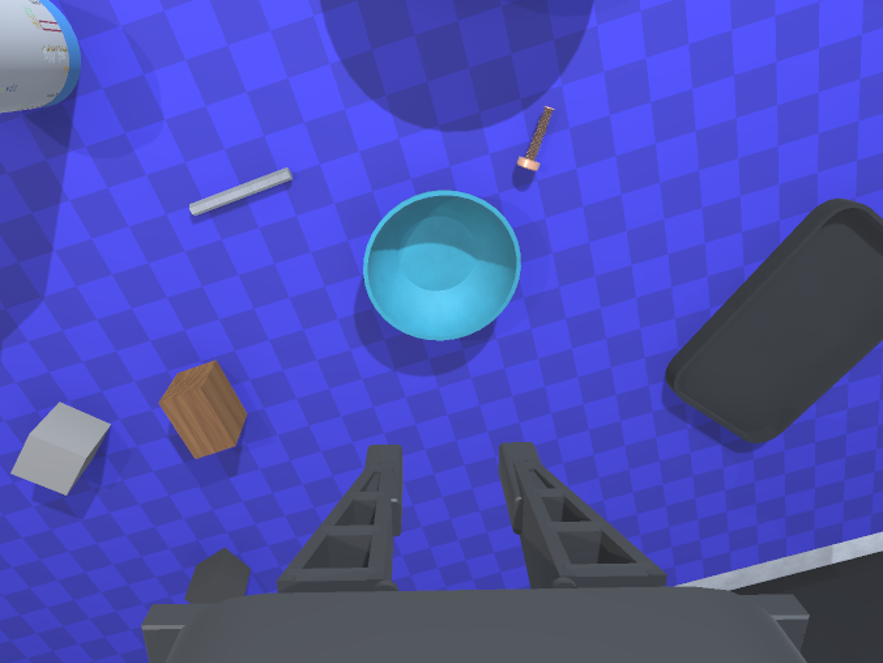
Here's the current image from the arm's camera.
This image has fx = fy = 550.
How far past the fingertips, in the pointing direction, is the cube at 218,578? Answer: Something like 235 mm.
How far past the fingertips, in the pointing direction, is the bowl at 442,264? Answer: Something like 246 mm.
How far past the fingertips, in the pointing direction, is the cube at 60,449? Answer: Something like 203 mm.
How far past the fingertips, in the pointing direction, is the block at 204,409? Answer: Something like 207 mm.
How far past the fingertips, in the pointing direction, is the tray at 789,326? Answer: Something like 271 mm.
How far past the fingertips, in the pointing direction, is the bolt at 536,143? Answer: Something like 234 mm.
